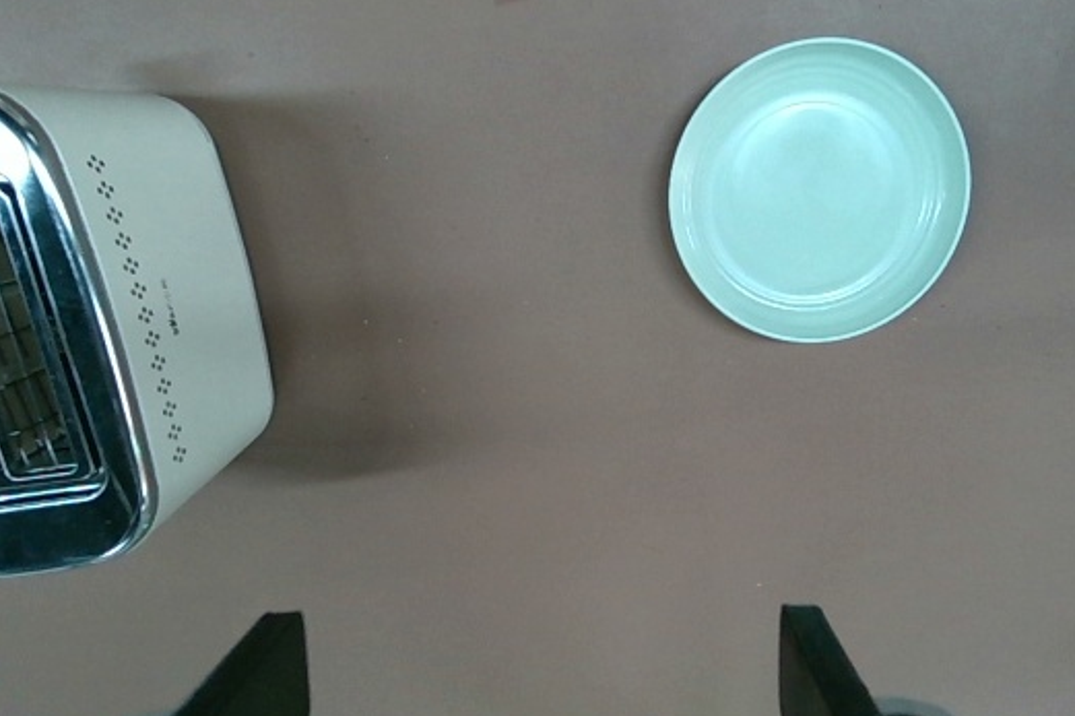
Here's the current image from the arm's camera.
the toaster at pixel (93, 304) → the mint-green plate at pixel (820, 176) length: 43.3 cm.
